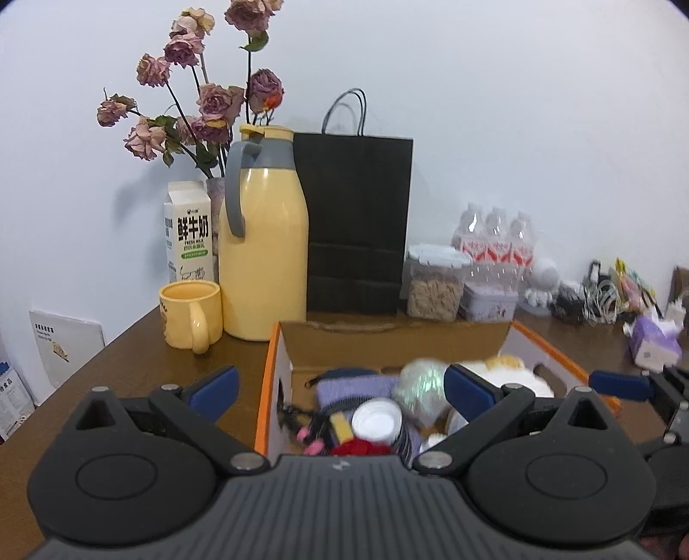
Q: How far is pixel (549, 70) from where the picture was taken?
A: 20.9 inches
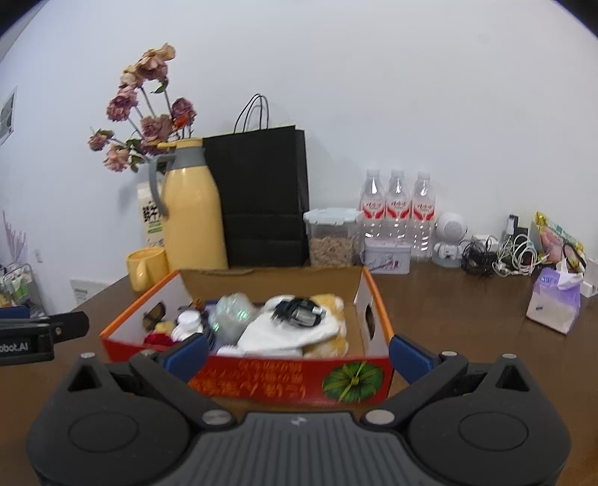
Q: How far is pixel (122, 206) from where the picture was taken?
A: 33.0 inches
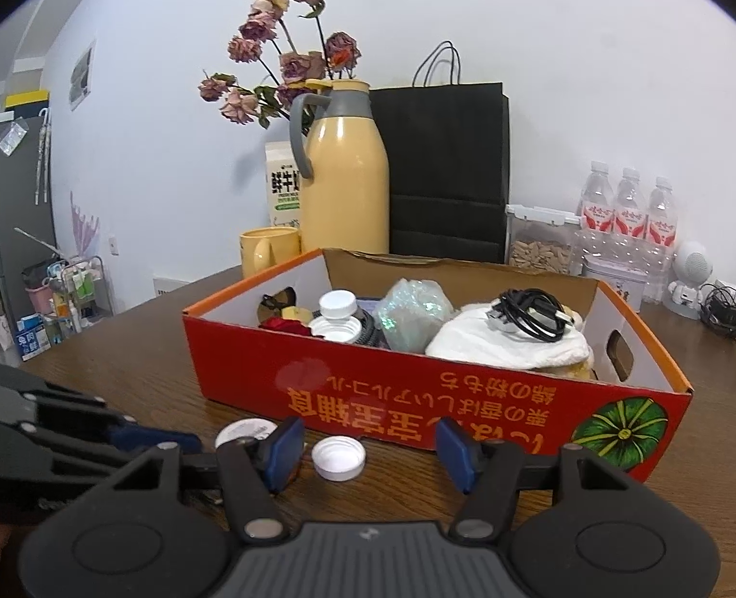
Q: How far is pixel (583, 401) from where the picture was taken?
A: 5.9 inches
